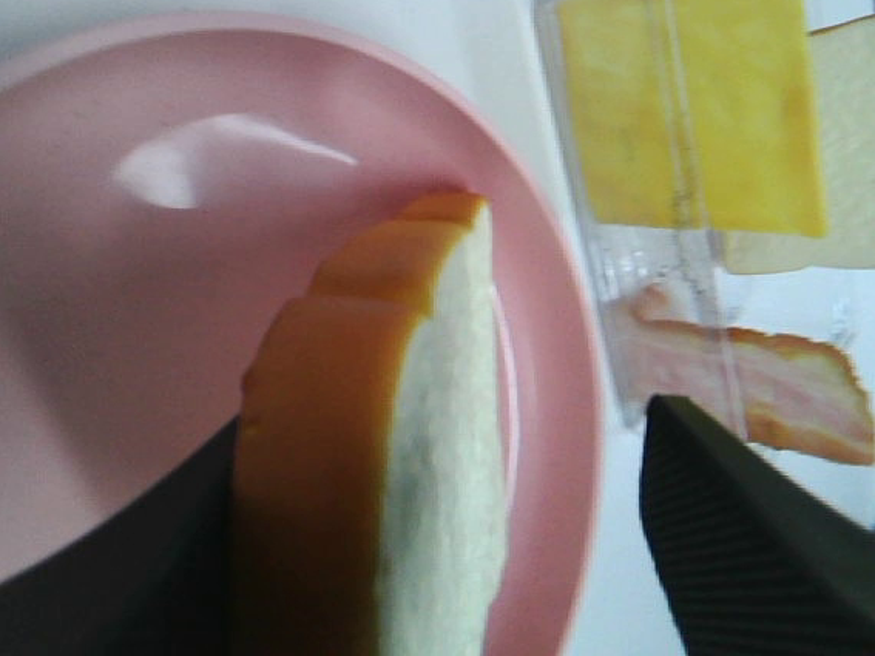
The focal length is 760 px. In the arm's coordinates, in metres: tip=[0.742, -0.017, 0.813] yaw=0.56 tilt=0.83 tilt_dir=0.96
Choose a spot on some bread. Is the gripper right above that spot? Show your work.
Bread: at (375, 502)
Where the gripper would land: (222, 370)
Error right in the picture ≈ -0.032 m (measured parallel to the ground, though from here the point appears right of the landing spot)
Error up in the picture ≈ 0.006 m (measured parallel to the ground, though from here the point appears below the landing spot)
Picture right, in the arm's axes = (cos(yaw), sin(yaw)) = (cos(0.56), sin(0.56)) = (0.847, 0.531)
Picture up, in the arm's axes = (-sin(yaw), cos(yaw)) = (-0.531, 0.847)
Move = error right × picture right + error up × picture up = -0.032 × (0.847, 0.531) + 0.006 × (-0.531, 0.847) = (-0.030, -0.012) m
Target = tip + move = (0.742, -0.017) + (-0.030, -0.012) = (0.712, -0.029) m
Distance to move = √((-0.030)² + (-0.012)²) = 0.032 m
Lined up (within 0.02 m)? 0.032 ≥ 0.02, so no
